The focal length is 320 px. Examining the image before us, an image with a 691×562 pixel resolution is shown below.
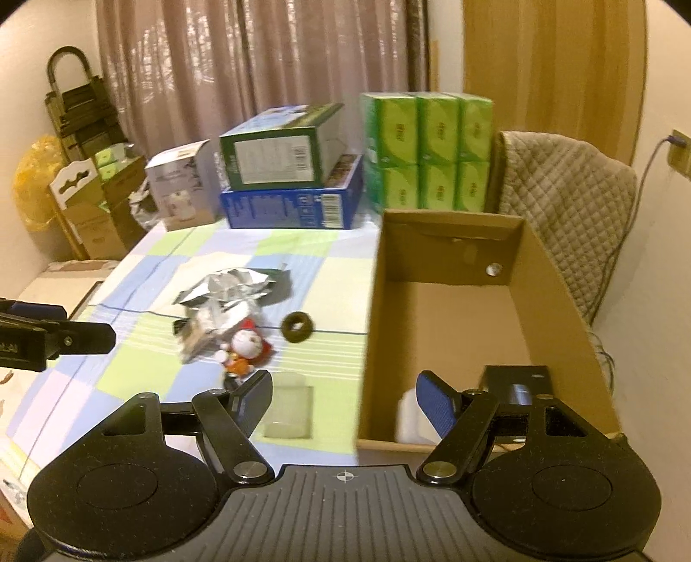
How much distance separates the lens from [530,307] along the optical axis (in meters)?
0.388

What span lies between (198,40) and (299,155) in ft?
4.457

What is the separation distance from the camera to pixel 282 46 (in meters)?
1.165

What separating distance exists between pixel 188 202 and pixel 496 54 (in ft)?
2.523

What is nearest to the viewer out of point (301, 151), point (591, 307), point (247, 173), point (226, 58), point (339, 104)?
point (301, 151)

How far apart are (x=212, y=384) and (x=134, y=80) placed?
1966mm

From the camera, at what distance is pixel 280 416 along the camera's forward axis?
357 millimetres

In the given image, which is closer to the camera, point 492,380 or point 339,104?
point 492,380

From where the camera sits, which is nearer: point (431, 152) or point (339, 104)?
point (431, 152)

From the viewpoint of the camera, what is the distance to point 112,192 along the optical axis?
1044 millimetres

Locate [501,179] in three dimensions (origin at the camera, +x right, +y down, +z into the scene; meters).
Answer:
(0.352, -0.269, 0.628)

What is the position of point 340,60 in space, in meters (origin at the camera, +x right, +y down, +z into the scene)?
(-0.019, -1.098, 1.194)

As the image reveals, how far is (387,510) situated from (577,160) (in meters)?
0.821

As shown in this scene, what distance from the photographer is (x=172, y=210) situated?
676 mm

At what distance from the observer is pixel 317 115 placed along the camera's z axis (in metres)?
0.585

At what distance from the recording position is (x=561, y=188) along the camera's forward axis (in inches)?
23.60

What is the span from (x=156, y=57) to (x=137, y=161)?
67.8cm

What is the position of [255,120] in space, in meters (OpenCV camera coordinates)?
(-0.195, -0.394, 0.617)

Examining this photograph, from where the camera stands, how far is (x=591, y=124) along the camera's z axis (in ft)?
1.703

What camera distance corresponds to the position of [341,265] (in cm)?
56.1

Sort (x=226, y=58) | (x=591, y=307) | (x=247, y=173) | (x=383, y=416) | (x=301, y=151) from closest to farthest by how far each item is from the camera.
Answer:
1. (x=383, y=416)
2. (x=301, y=151)
3. (x=247, y=173)
4. (x=591, y=307)
5. (x=226, y=58)

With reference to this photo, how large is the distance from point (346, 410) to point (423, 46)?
1.445 meters

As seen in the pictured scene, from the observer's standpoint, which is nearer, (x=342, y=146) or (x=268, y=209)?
(x=268, y=209)
